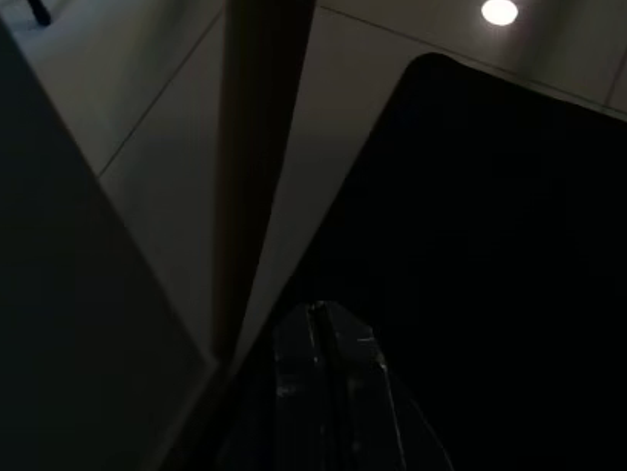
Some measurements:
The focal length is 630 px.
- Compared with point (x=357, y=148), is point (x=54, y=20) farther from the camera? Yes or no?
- Yes
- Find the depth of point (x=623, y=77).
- 93.2 centimetres
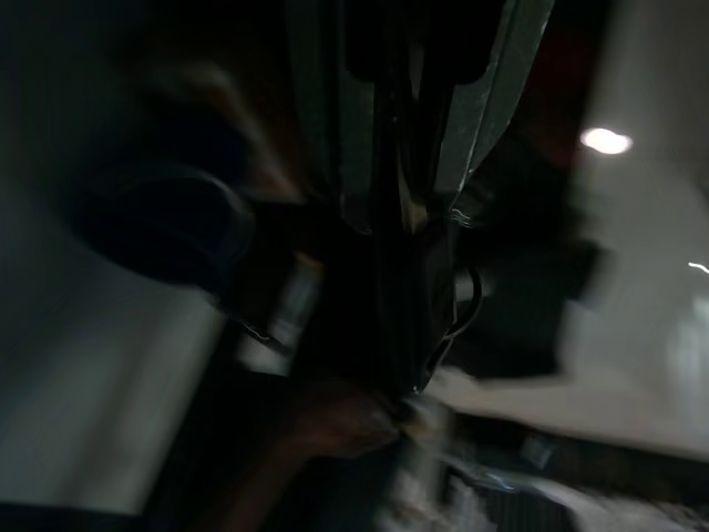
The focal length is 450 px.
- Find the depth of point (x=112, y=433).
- 85.4 centimetres
